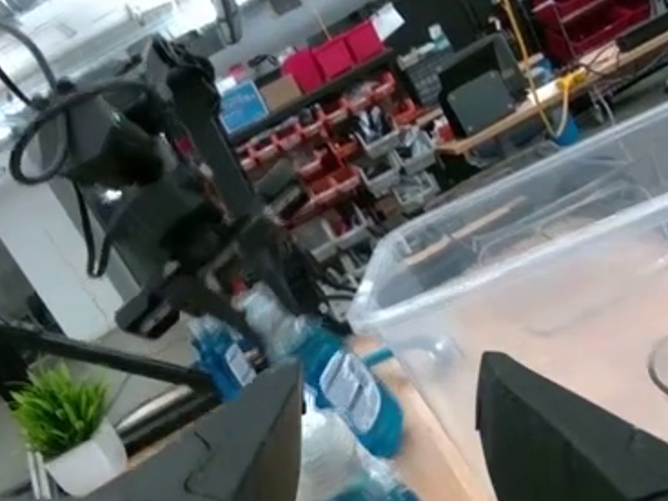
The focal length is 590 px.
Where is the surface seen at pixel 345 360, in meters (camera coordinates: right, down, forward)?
(0.010, 0.092, 0.485)

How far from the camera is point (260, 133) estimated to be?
233.2cm

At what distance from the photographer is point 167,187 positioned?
449 mm

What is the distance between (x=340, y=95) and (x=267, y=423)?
234.4 cm

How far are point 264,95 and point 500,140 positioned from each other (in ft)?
3.150

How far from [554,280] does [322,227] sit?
6.994 ft

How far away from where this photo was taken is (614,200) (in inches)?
17.00

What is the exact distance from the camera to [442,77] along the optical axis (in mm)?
2308

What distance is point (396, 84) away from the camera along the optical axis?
2.355 m

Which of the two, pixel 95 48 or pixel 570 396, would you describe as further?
pixel 95 48

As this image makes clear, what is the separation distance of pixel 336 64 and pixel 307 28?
2.838 m

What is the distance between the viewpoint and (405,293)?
414 millimetres

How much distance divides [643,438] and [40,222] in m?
5.695

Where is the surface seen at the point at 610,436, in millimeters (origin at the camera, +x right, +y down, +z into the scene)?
(34, 23, 70)

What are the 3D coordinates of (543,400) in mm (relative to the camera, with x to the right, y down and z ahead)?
(30, 21, 83)

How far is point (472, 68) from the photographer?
2.319 meters

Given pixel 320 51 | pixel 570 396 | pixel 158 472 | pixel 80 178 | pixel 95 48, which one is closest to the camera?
pixel 158 472

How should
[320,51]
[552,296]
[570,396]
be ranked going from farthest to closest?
[320,51], [552,296], [570,396]

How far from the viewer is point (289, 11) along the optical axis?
16.025 feet

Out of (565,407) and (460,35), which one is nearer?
(565,407)

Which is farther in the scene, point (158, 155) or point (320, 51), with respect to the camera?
point (320, 51)

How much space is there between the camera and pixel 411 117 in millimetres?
2340

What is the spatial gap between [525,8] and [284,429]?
17.259ft
